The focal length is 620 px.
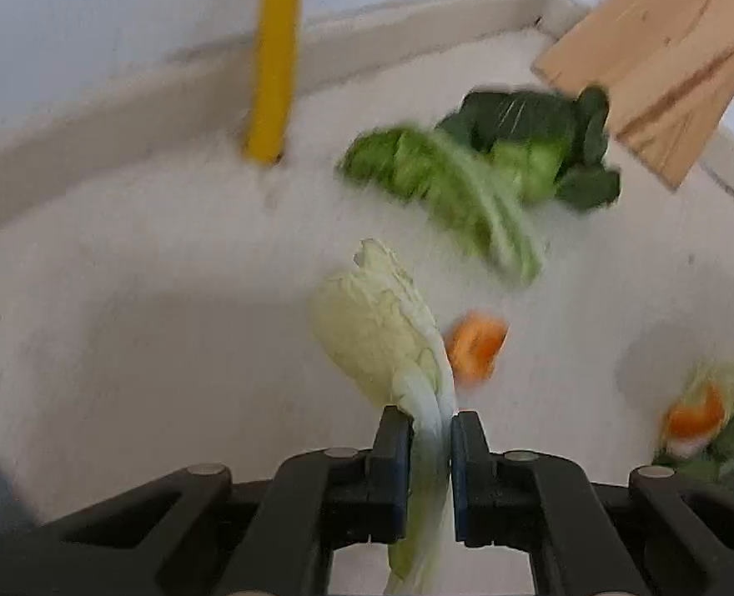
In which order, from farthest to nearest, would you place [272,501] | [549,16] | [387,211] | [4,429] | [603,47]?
[549,16]
[603,47]
[387,211]
[4,429]
[272,501]

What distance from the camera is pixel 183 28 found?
255mm

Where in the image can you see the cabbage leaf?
(381,327)

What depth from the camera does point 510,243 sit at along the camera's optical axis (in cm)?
30.4

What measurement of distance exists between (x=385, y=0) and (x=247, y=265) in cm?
20.6

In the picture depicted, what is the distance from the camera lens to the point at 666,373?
0.319m

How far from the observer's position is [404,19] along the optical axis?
373 mm

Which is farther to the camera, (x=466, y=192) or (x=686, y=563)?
(x=466, y=192)

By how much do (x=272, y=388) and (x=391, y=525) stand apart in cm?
14.3

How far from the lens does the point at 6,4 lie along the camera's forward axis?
0.573 ft

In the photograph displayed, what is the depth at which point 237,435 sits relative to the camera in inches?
8.66

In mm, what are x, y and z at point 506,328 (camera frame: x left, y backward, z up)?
(-62, -274, -14)

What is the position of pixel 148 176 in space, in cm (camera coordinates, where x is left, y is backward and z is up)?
(10.2, -27.3, 5.5)

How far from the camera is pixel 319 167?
317mm

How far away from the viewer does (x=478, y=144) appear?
1.147ft

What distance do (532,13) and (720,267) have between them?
289 mm

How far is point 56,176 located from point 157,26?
77 millimetres

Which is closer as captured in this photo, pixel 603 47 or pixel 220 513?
pixel 220 513
